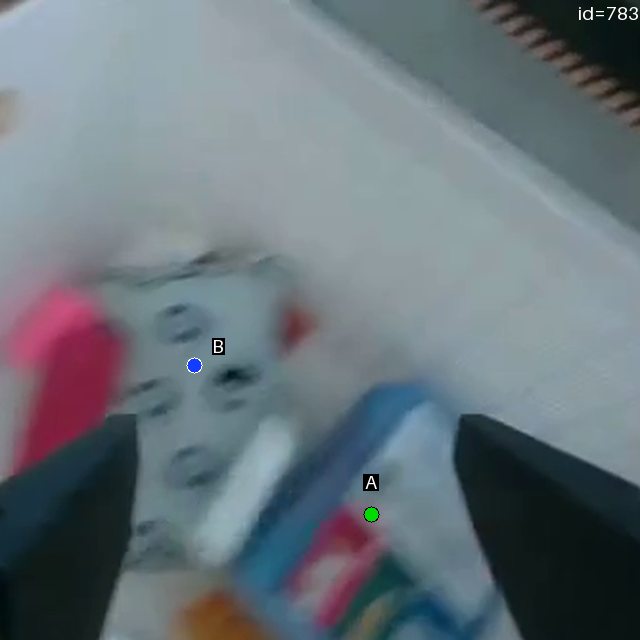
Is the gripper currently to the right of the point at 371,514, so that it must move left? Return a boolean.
false
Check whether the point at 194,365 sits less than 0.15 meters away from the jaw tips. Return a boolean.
false
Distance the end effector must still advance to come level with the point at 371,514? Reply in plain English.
Still 0.193 meters.
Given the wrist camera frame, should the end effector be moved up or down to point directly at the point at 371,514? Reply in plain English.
Move down in the image.
